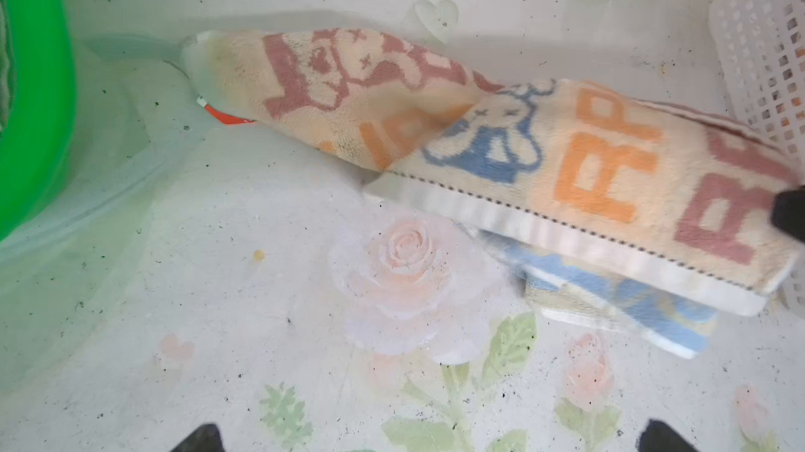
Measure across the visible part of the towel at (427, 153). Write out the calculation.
True size: about 32.3 cm
Opposite edges: (194, 84), (791, 262)
Size in the image = sqrt((791 - 194)^2 + (262 - 84)^2) = 623 px
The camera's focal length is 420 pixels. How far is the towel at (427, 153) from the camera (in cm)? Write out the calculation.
Depth = focal length * true size / size in the image = 420 * 32.3 / 623 = 21.8 cm
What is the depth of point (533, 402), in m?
0.28
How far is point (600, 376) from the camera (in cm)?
30.0
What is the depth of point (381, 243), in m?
0.26
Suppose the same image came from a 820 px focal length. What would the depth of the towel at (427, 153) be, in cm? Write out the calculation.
Depth = focal length * true size / size in the image = 820 * 32.3 / 623 = 42.5 cm
